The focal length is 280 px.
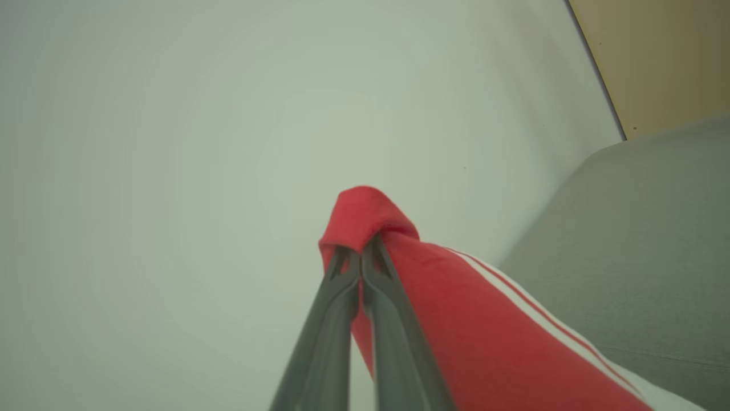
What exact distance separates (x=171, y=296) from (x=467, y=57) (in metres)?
0.951

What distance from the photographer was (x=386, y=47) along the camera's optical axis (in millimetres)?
710

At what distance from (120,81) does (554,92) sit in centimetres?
131.5

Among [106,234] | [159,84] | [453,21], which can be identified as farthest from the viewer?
[453,21]

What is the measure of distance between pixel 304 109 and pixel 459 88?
1.600 ft

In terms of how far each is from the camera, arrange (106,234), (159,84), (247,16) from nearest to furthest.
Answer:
(106,234) → (159,84) → (247,16)

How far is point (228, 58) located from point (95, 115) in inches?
9.28

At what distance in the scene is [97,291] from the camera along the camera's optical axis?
377 millimetres

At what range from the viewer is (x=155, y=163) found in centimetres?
43.9

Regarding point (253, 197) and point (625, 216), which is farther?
point (625, 216)

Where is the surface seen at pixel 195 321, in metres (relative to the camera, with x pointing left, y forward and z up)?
(0.259, 0.428, -0.192)

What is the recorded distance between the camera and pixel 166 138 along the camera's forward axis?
453 millimetres

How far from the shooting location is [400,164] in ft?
2.219

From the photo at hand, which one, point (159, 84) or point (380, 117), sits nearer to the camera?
point (159, 84)

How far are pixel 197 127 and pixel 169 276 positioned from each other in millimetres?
249

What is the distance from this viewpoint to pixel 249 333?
0.459m

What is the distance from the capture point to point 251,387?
0.445m

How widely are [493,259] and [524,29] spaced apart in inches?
35.51

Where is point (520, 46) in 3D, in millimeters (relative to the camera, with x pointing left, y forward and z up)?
(-584, 1010, 559)

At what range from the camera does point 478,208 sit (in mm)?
780

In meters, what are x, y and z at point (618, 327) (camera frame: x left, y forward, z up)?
(-0.382, 0.398, -0.194)

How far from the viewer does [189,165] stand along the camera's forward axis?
18.22 inches
